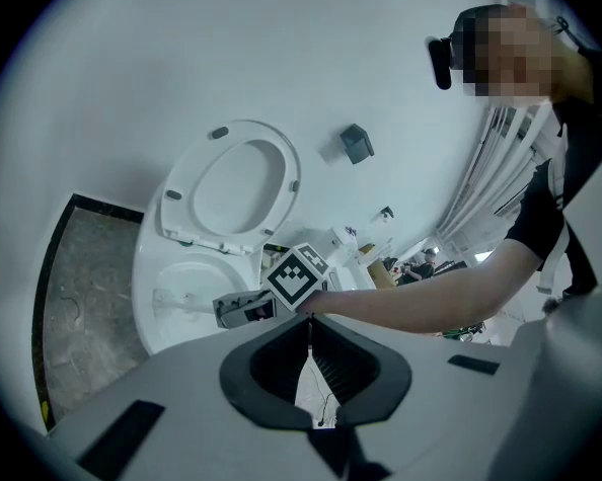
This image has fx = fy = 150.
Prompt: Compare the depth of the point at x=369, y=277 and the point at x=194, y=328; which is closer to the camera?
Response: Of the point at x=369, y=277 and the point at x=194, y=328, the lower depth value goes to the point at x=194, y=328.

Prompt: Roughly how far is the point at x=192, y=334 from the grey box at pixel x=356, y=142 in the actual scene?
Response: The distance separating the point at x=192, y=334 and the grey box at pixel x=356, y=142 is roughly 106.8 centimetres.

